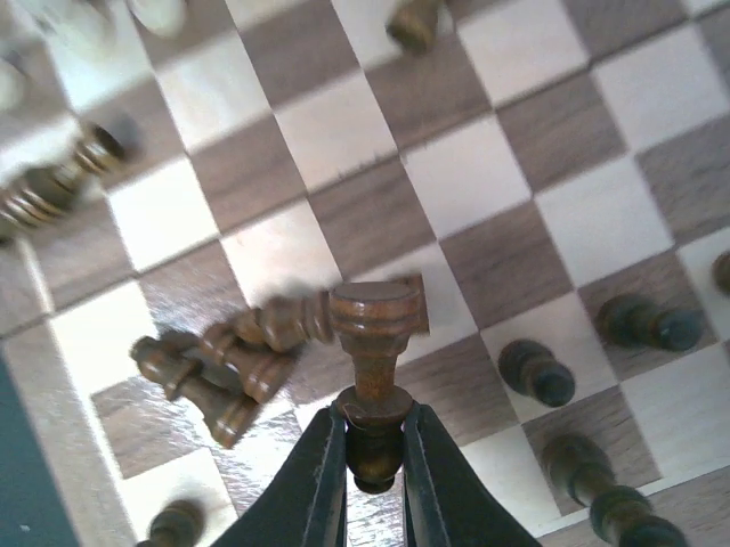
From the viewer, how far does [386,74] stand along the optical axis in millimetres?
136

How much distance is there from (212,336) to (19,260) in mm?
76

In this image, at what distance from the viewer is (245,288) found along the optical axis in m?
0.139

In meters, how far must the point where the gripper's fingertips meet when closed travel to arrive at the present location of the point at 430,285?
0.052

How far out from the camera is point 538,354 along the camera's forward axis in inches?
4.62

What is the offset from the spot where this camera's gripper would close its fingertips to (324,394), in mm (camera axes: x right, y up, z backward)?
(-14, -3, -41)

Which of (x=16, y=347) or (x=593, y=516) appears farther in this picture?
(x=16, y=347)

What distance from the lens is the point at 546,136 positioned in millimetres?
131

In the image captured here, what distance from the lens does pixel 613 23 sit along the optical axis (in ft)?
0.424

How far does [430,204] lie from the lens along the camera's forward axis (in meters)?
0.134

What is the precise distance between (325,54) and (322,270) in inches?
2.65

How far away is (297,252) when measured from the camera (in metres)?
0.138

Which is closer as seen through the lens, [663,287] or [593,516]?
[593,516]

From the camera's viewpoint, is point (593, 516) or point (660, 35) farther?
point (660, 35)

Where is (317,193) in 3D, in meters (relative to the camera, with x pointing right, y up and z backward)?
(-0.013, 0.025, -0.137)

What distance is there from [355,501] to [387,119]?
117mm

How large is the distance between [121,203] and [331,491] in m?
0.121

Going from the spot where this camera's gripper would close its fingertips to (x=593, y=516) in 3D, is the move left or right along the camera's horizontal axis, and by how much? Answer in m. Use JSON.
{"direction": "right", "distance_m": 0.050}

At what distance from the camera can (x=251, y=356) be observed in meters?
0.127

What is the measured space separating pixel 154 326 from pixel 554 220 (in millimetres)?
127

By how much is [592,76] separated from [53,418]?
200mm

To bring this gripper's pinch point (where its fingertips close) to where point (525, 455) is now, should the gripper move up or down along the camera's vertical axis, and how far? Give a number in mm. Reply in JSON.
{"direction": "down", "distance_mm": 20}

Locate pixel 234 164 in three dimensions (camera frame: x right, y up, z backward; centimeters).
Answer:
(-4.0, 3.5, -14.0)

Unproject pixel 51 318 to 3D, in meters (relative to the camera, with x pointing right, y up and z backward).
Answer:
(-0.102, -0.014, -0.145)

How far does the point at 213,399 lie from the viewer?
0.127 metres
